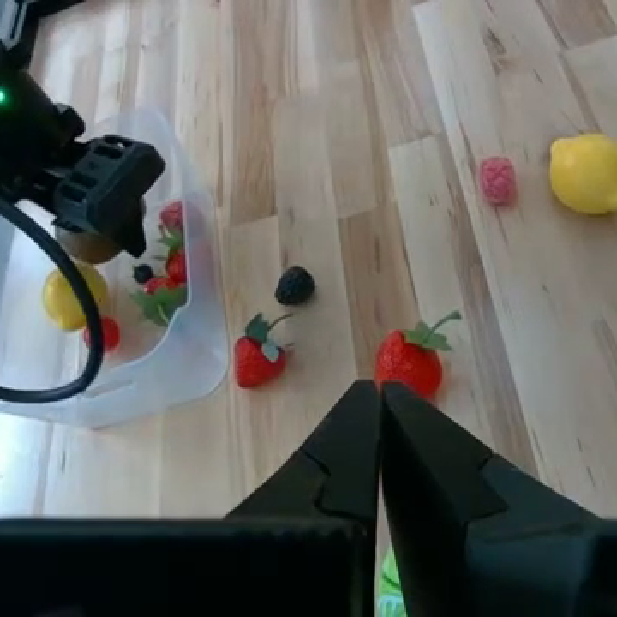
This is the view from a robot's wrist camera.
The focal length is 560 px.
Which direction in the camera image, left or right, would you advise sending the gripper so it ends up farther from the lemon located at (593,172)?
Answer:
left
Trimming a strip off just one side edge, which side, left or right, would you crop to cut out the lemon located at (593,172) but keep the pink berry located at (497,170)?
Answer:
right
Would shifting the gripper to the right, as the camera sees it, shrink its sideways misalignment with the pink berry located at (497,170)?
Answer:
yes
